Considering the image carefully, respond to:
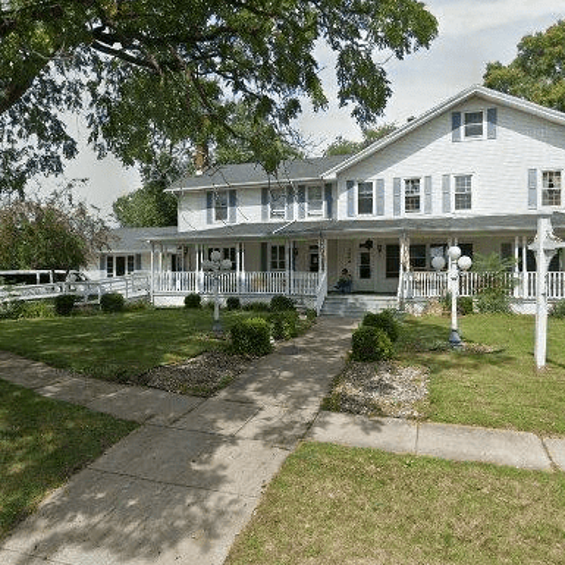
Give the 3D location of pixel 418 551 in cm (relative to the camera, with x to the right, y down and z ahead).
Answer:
(100, 198, 373)

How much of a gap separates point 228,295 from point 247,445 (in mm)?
15903

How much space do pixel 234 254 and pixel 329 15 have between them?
17.4 meters

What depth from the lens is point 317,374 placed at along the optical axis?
344 inches

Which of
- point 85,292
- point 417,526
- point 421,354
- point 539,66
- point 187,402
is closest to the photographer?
point 417,526

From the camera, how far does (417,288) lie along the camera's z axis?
19.5 meters

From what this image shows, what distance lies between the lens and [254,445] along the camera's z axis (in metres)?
5.58

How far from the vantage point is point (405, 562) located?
11.8 ft

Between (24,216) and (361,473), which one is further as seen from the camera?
(24,216)

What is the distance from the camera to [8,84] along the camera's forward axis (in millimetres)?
8989

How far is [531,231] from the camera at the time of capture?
18085 millimetres

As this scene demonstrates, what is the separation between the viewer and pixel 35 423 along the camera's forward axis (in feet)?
19.2

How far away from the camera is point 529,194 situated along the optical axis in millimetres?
19940

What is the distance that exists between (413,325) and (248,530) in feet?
38.4

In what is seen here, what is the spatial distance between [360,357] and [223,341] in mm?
3449

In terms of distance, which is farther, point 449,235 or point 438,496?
point 449,235

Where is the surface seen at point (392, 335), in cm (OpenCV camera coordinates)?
(242, 117, 1108)

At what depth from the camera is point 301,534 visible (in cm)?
392

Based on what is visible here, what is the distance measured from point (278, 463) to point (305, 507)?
87cm

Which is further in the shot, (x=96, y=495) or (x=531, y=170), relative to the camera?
(x=531, y=170)

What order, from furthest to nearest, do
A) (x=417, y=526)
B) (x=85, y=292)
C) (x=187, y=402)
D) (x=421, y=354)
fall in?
(x=85, y=292) > (x=421, y=354) > (x=187, y=402) > (x=417, y=526)

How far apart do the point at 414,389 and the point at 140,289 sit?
19.6 metres

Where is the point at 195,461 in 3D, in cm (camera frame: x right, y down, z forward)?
(-92, 189, 517)
